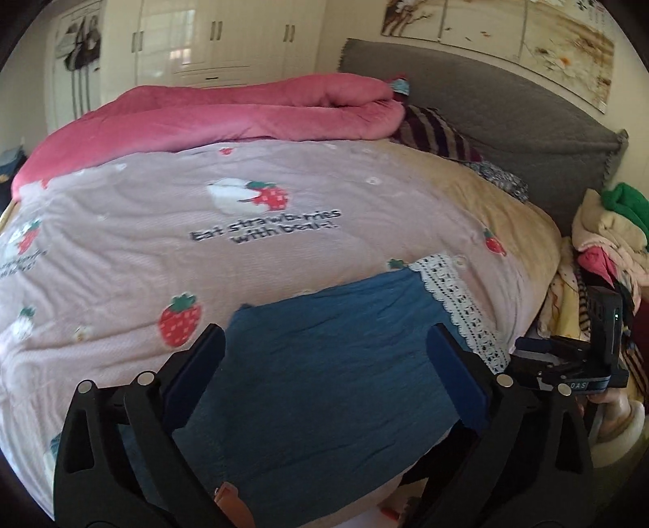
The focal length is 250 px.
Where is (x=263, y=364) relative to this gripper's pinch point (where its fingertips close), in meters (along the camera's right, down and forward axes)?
(-0.054, 0.058, 0.072)

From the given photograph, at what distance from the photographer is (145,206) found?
36.7 cm

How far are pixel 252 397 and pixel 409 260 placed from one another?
295mm

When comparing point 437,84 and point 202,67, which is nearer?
point 437,84

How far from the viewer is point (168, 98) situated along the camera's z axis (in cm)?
93.5

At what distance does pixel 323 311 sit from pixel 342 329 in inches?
1.06

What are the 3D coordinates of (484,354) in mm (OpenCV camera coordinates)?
(204, 122, 255)

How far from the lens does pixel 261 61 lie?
6.466 feet

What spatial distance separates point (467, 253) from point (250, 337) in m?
0.396

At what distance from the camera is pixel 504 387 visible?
0.189ft

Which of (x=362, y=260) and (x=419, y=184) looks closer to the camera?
(x=362, y=260)

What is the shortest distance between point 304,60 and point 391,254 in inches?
113.84

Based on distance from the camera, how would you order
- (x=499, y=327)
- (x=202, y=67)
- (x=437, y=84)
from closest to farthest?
(x=499, y=327) < (x=437, y=84) < (x=202, y=67)

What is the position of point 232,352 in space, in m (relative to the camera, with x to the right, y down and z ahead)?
(-0.083, 0.084, 0.203)

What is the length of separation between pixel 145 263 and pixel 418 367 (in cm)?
37.3

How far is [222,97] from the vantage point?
37.66 inches

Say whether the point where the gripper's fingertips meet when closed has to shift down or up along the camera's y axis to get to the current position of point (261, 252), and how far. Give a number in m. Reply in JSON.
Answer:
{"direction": "up", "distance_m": 0.044}

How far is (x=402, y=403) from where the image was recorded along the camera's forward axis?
21.0 cm

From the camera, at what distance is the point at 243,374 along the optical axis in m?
0.194

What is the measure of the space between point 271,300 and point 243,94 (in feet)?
3.632

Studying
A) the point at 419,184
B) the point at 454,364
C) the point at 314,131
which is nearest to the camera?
the point at 454,364

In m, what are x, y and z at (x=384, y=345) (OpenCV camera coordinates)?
(0.064, 0.092, 0.251)

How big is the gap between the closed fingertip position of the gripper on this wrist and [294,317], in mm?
114

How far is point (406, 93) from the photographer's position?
128.2cm

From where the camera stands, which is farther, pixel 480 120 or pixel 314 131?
pixel 480 120

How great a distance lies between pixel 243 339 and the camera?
21.2 centimetres

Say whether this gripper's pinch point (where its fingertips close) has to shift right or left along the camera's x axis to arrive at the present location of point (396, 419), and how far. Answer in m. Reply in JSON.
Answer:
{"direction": "right", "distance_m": 0.069}
